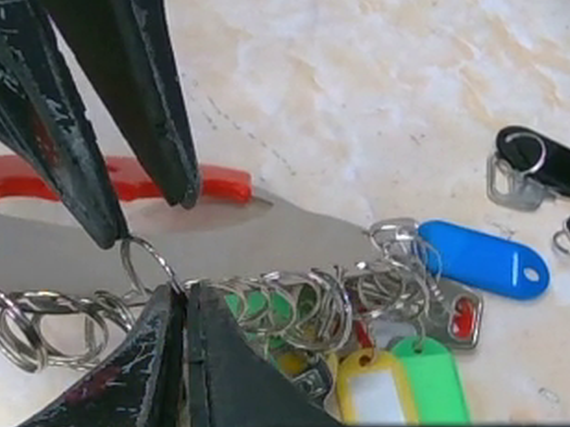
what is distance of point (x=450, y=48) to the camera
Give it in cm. Looks like 31.4 cm.
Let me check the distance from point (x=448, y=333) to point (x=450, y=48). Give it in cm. Roughly 13.1 cm.
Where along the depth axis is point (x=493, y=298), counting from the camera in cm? Depth: 25.6 cm.
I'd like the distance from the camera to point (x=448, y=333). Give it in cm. I'd say 24.3 cm.
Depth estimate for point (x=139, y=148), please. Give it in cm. 15.9 cm or so.
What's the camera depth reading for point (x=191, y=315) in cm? The camera is 12.7 cm from point (x=191, y=315).
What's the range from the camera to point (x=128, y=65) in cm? It's about 14.4 cm away.
